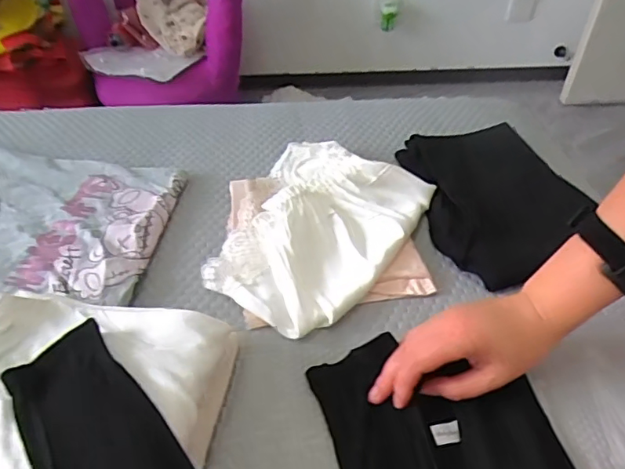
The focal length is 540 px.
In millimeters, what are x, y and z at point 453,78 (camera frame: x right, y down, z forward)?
(573, -636, 2200)

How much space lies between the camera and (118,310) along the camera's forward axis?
1.534 ft

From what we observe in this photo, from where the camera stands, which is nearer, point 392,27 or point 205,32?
point 205,32

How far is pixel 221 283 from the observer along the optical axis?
52.2cm

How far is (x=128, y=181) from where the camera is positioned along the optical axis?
64.3cm

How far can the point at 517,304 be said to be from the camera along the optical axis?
429mm

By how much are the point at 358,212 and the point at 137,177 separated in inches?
10.67

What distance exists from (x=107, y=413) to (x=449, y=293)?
337 mm

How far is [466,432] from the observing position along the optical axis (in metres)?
0.436

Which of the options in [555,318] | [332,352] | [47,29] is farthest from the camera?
[47,29]

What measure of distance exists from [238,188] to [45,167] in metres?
0.246

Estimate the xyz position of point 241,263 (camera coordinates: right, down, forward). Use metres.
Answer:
(-0.069, 0.029, 0.530)

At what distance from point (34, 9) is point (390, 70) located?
1.300 meters

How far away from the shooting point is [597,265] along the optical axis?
398 millimetres

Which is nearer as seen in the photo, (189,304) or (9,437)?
(9,437)

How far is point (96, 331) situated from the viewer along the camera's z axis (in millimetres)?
421

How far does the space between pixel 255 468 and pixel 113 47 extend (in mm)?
1409

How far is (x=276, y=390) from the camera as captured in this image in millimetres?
467

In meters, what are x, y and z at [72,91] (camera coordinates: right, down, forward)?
(-0.651, -0.388, 1.470)

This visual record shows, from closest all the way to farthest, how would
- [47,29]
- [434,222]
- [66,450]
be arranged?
[66,450], [434,222], [47,29]

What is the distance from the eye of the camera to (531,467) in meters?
0.416

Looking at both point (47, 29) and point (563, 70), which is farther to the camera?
point (563, 70)

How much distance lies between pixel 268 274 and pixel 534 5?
7.032 feet
